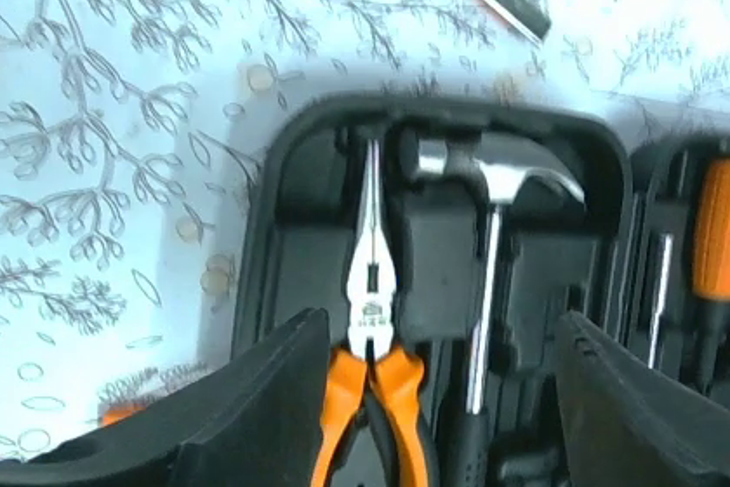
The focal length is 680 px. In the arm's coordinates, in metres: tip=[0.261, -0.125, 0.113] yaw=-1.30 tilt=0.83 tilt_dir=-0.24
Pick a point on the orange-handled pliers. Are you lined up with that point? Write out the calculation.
Orange-handled pliers: pixel (372, 282)
Going straight down, the gripper lands at: (332, 261)
Error right in the picture: about 0.016 m
Error up in the picture: about -0.010 m
Picture right, in the arm's axes = (cos(yaw), sin(yaw)) = (cos(-1.30), sin(-1.30)) = (0.267, -0.964)
Picture up, in the arm's axes = (-sin(yaw), cos(yaw)) = (0.964, 0.267)
Move = error right * picture right + error up * picture up = 0.016 * (0.267, -0.964) + (-0.010) * (0.964, 0.267) = (-0.005, -0.018) m
Target = tip + move = (0.261, -0.125) + (-0.005, -0.018) = (0.256, -0.143) m
Distance to move = sqrt((-0.005)^2 + (-0.018)^2) = 0.019 m
Lined up (within 0.02 m)? 0.019 < 0.02, so yes
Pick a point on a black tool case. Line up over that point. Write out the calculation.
Black tool case: pixel (569, 256)
Going straight down, the gripper lands at: (332, 261)
Error right in the picture: about 0.093 m
Error up in the picture: about -0.007 m
Picture right, in the arm's axes = (cos(yaw), sin(yaw)) = (cos(-1.30), sin(-1.30)) = (0.267, -0.964)
Picture up, in the arm's axes = (-sin(yaw), cos(yaw)) = (0.964, 0.267)
Move = error right * picture right + error up * picture up = 0.093 * (0.267, -0.964) + (-0.007) * (0.964, 0.267) = (0.018, -0.092) m
Target = tip + move = (0.261, -0.125) + (0.018, -0.092) = (0.279, -0.217) m
Distance to move = sqrt(0.018^2 + (-0.092)^2) = 0.094 m
Lined up before moving (within 0.02 m)? 0.094 >= 0.02, so no
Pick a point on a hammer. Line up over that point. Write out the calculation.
Hammer: pixel (496, 164)
Going straight down, the gripper lands at: (332, 261)
Error right in the picture: about 0.061 m
Error up in the picture: about 0.029 m
Picture right, in the arm's axes = (cos(yaw), sin(yaw)) = (cos(-1.30), sin(-1.30)) = (0.267, -0.964)
Picture up, in the arm's axes = (-sin(yaw), cos(yaw)) = (0.964, 0.267)
Move = error right * picture right + error up * picture up = 0.061 * (0.267, -0.964) + 0.029 * (0.964, 0.267) = (0.044, -0.051) m
Target = tip + move = (0.261, -0.125) + (0.044, -0.051) = (0.305, -0.176) m
Distance to move = sqrt(0.044^2 + (-0.051)^2) = 0.067 m
Lined up before moving (within 0.02 m)? 0.067 >= 0.02, so no
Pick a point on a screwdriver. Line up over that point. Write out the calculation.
Screwdriver: pixel (727, 220)
Going straight down, the gripper lands at: (332, 261)
Error right in the picture: about 0.181 m
Error up in the picture: about 0.002 m
Picture right, in the arm's axes = (cos(yaw), sin(yaw)) = (cos(-1.30), sin(-1.30)) = (0.267, -0.964)
Picture up, in the arm's axes = (-sin(yaw), cos(yaw)) = (0.964, 0.267)
Move = error right * picture right + error up * picture up = 0.181 * (0.267, -0.964) + 0.002 * (0.964, 0.267) = (0.050, -0.174) m
Target = tip + move = (0.261, -0.125) + (0.050, -0.174) = (0.311, -0.299) m
Distance to move = sqrt(0.050^2 + (-0.174)^2) = 0.181 m
Lined up before moving (within 0.02 m)? 0.181 >= 0.02, so no
